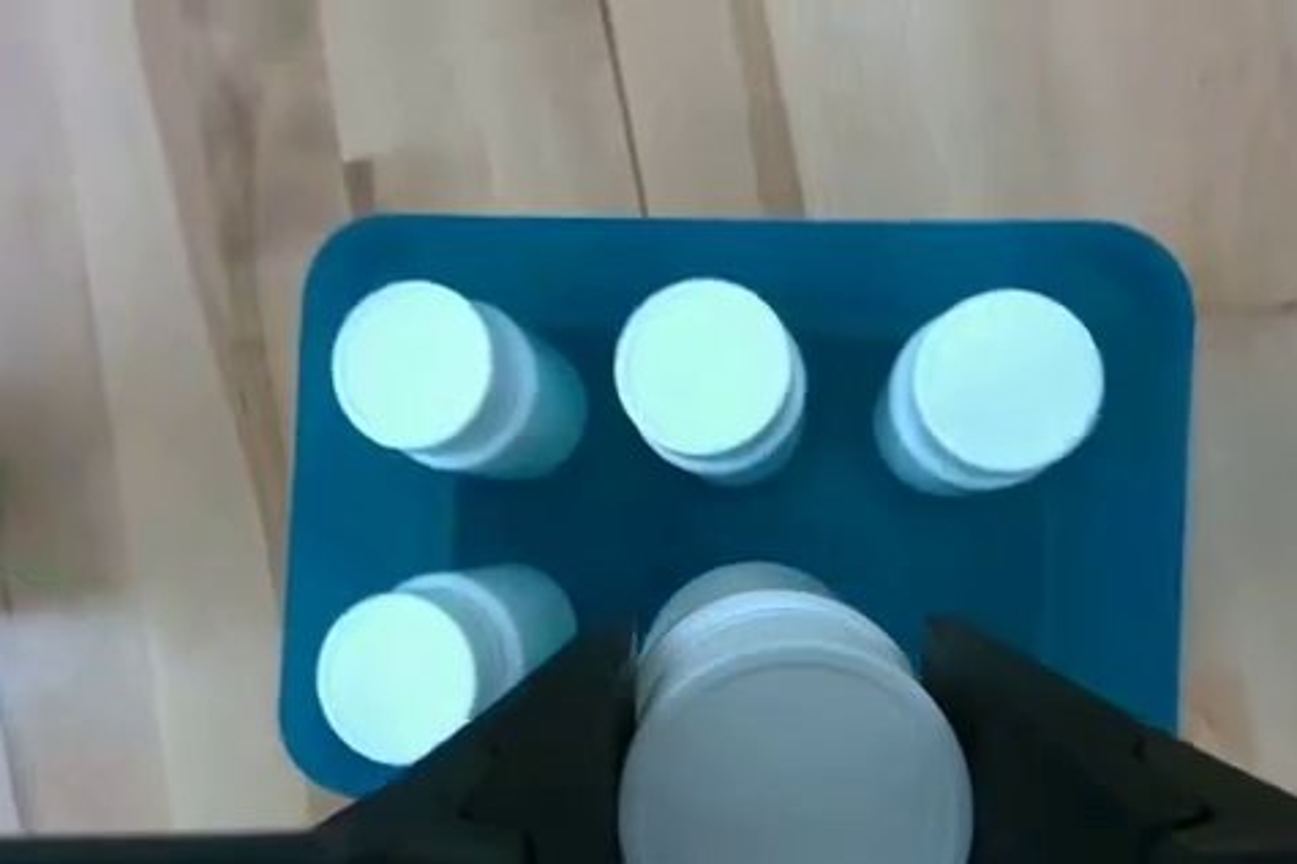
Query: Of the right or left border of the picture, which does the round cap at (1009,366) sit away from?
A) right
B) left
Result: B) left
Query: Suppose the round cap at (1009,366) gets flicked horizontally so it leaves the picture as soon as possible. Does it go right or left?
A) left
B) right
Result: B) right
